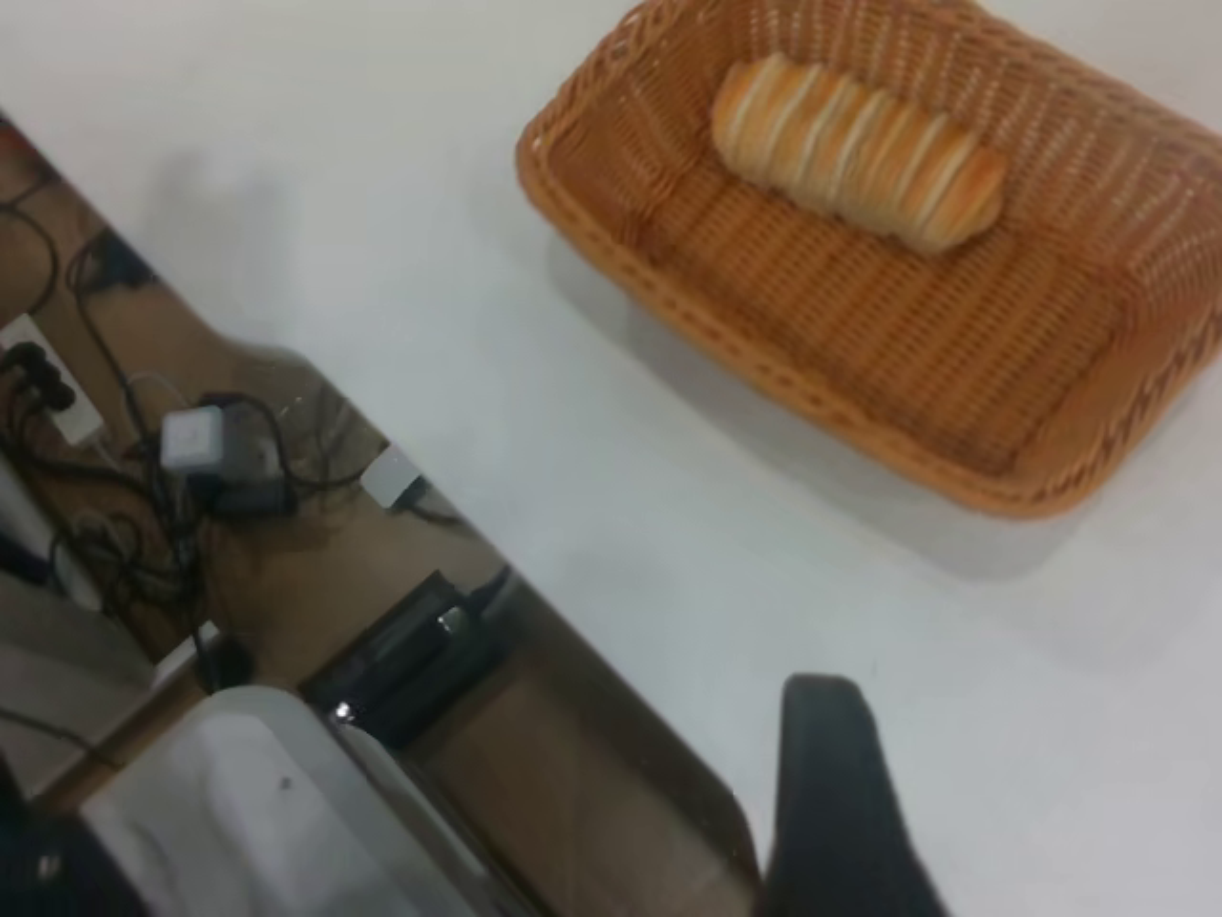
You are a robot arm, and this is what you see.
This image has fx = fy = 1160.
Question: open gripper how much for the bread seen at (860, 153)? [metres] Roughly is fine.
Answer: 0.06 metres.

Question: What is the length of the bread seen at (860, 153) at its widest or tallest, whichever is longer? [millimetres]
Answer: 145 millimetres.

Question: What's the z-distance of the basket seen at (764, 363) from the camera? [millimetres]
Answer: 480 millimetres.

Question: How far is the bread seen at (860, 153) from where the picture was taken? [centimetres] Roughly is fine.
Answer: 54 centimetres.

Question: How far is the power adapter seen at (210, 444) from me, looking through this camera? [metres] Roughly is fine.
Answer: 1.42 metres.

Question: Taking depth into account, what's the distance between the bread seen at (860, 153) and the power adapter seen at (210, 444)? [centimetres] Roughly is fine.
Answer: 107 centimetres.

